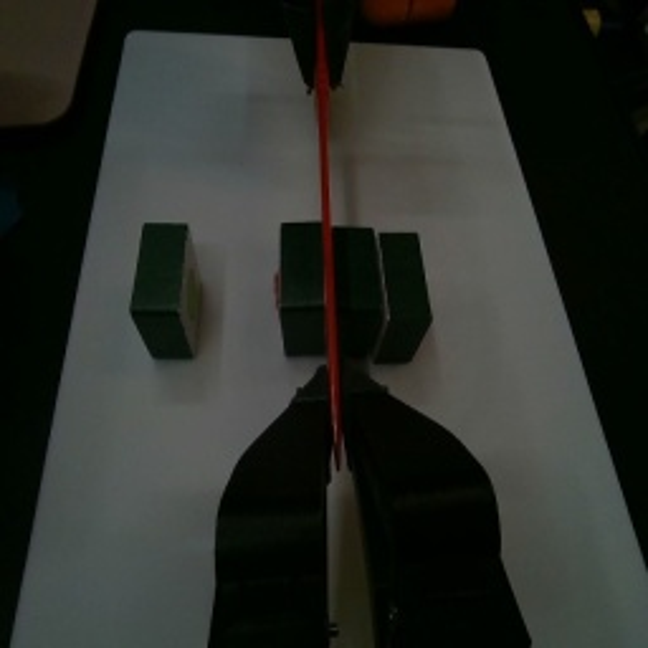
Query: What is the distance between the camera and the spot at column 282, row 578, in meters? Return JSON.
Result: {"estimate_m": 0.071}
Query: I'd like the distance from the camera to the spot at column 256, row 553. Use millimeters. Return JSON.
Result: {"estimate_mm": 70}
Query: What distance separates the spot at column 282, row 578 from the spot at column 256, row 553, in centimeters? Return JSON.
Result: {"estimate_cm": 0.6}
